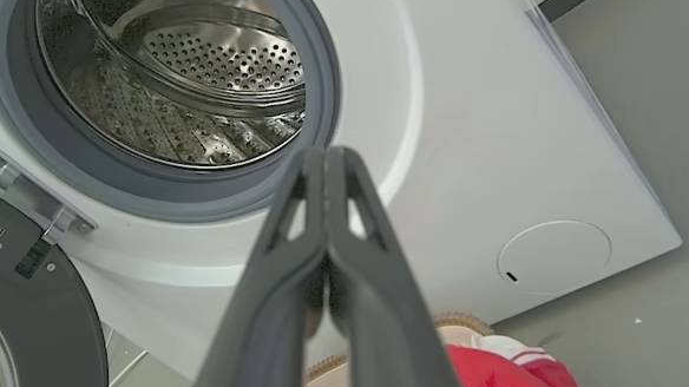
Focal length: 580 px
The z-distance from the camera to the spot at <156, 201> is 63 cm.
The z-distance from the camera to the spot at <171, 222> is 65 cm.
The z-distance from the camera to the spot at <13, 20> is 50 cm.
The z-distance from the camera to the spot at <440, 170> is 55 cm.
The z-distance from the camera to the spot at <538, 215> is 59 cm.
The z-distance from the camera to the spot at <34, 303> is 59 cm.
